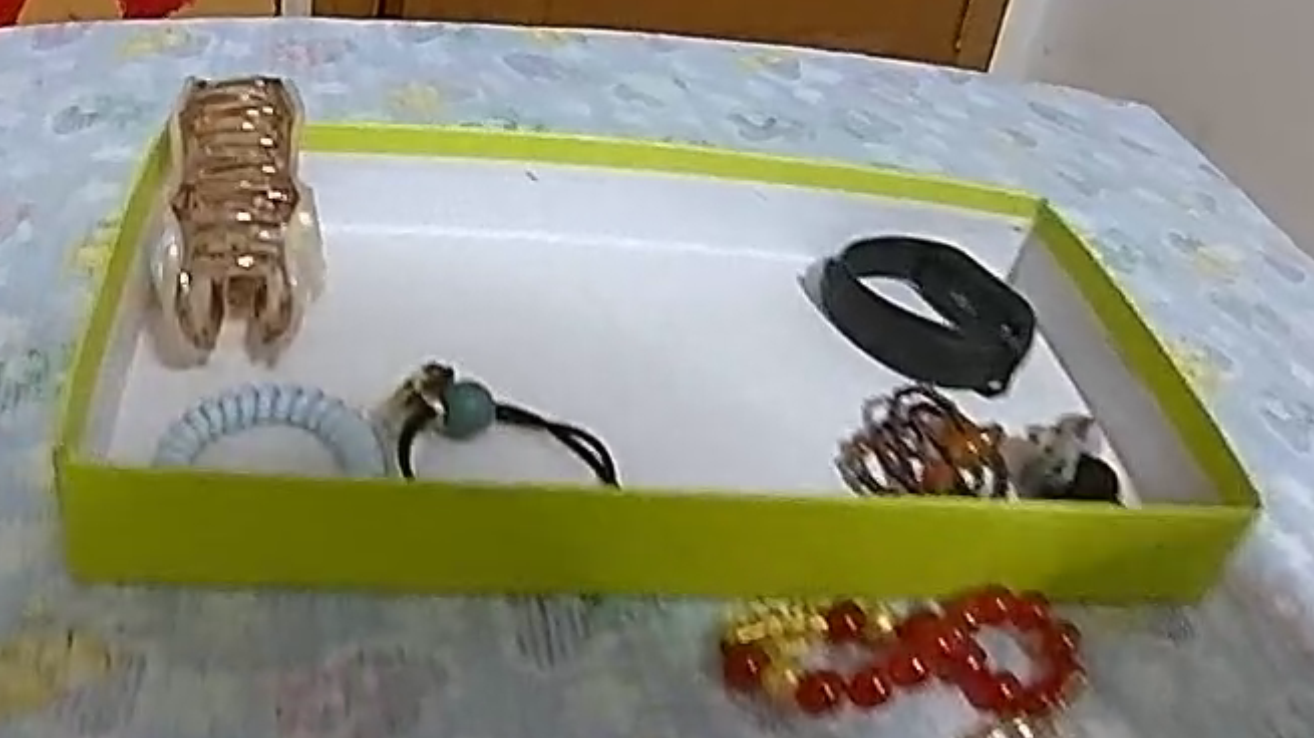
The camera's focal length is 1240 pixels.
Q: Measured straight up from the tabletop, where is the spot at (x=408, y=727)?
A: 0.0 cm
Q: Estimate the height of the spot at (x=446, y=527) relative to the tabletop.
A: 2.0 cm
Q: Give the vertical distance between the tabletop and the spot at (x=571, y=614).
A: 0.0 cm
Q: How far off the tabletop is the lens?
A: 19.1 cm
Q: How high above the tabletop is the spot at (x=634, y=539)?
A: 1.8 cm
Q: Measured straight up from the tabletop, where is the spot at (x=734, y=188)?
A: 2.2 cm
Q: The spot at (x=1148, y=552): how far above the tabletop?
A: 1.8 cm
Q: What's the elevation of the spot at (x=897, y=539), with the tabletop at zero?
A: 2.2 cm
